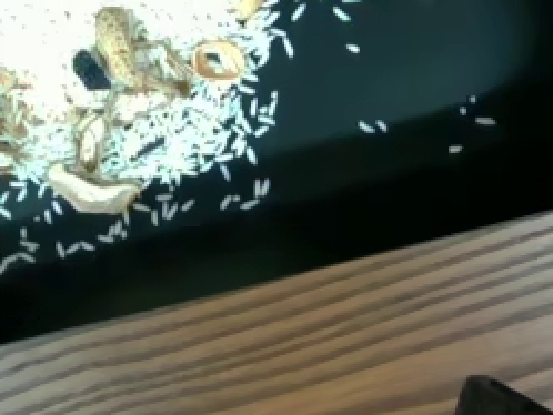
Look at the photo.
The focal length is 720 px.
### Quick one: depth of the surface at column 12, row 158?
approximately 0.246 metres

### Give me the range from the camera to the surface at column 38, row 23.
approximately 0.230 metres

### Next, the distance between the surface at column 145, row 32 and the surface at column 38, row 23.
approximately 0.037 metres

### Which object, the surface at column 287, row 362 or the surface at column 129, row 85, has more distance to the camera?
the surface at column 287, row 362

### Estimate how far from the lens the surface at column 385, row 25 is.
approximately 0.250 metres

